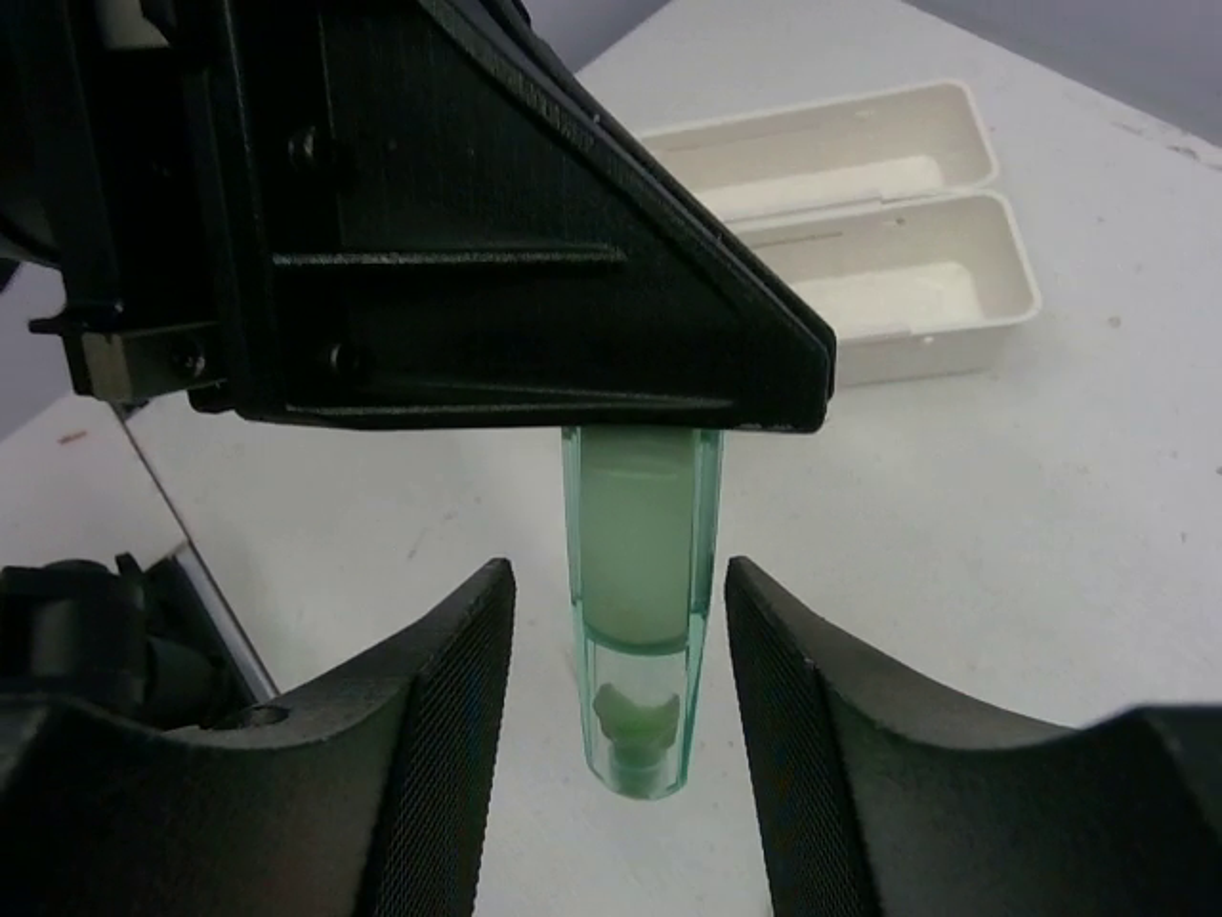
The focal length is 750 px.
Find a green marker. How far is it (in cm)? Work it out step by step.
Pixel: (642, 486)
Opposite edges: (573, 613), (707, 613)
Span in the image = 707 - 573 = 134 px
Physical span ≈ 2.3 cm
Depth = focal length * physical span / span in the image = 750 * 2.3 / 134 = 12.9 cm
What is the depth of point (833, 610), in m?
0.421
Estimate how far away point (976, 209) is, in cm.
45.4
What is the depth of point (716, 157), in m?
0.534
